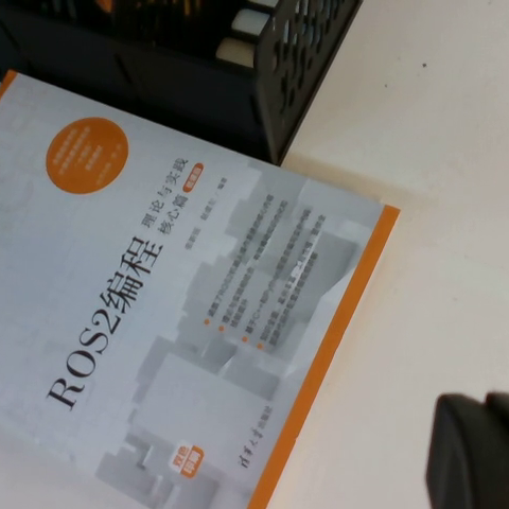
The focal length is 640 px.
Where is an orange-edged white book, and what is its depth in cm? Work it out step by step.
Position in the image: (152, 308)
Edge pixels: (48, 447), (188, 136)
Apparent size = √((188 − 48)² + (447 − 136)²) = 341 px
True size ≈ 18.9 cm
Distance from the camera = focal length × true size ÷ apparent size = 640 × 18.9 ÷ 341 = 35.5 cm
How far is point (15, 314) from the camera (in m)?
0.357
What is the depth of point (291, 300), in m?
0.330
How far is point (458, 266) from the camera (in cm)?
35.3
